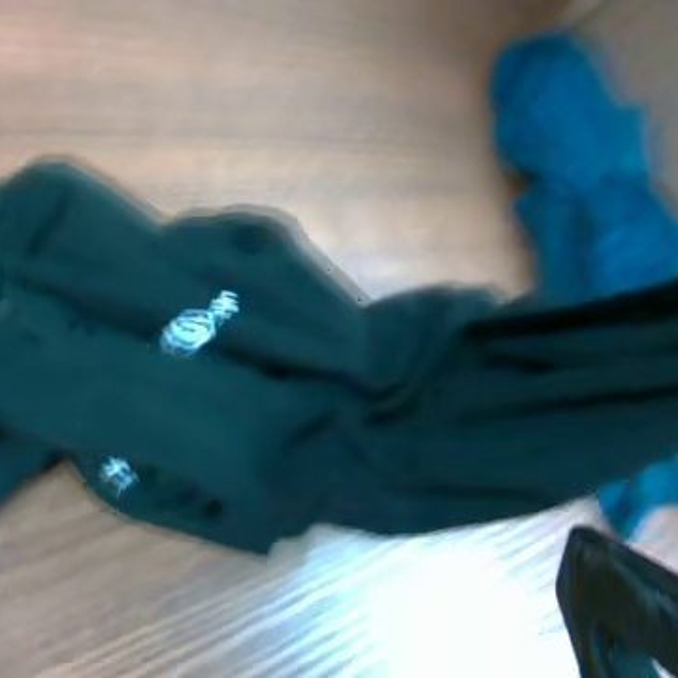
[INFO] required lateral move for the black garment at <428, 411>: right
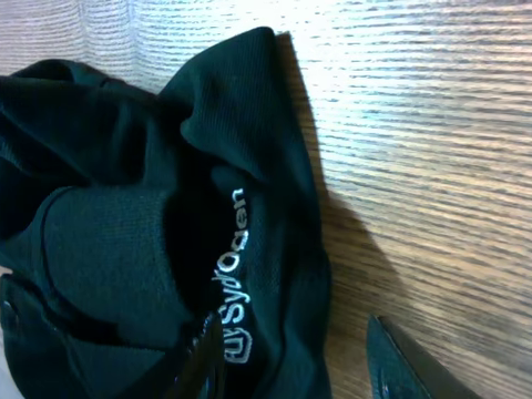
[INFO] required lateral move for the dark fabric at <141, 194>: left
